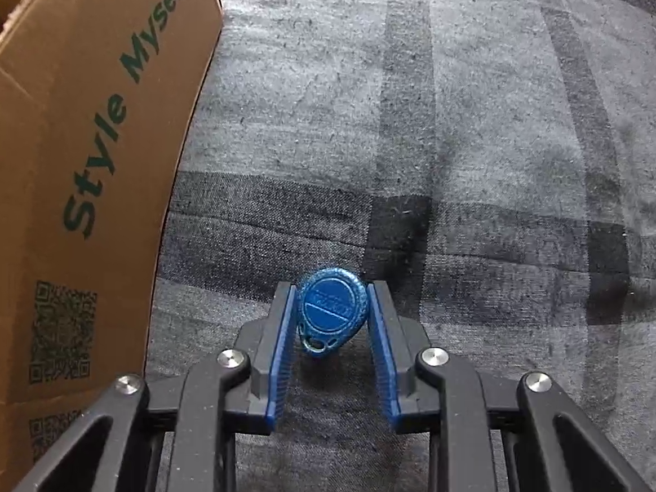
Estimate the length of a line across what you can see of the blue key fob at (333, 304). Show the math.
Physical size ~ 3.0 cm
Edges: (333, 267), (333, 351)
Size in the image = 351 - 267 = 84 px
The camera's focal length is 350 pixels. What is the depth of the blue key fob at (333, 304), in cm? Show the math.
Depth = focal length * physical size / size in the image = 350 * 3.0 / 84 = 12.5 cm
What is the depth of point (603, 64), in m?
0.18
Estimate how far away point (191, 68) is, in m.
0.16
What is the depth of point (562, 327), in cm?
12.7
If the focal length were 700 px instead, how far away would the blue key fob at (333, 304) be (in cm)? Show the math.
Depth = focal length * physical size / size in the image = 700 * 3.0 / 84 = 25.0 cm
